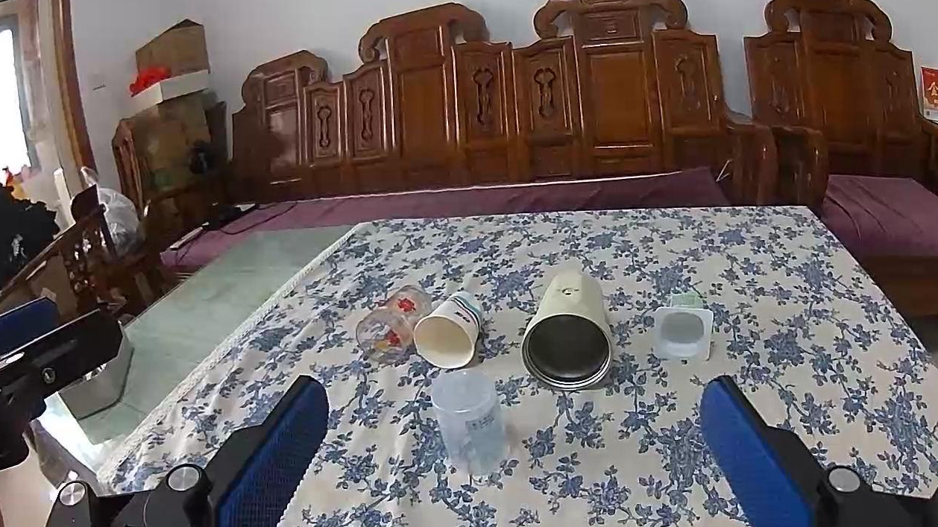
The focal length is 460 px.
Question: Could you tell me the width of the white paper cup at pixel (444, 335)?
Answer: 3.4 inches

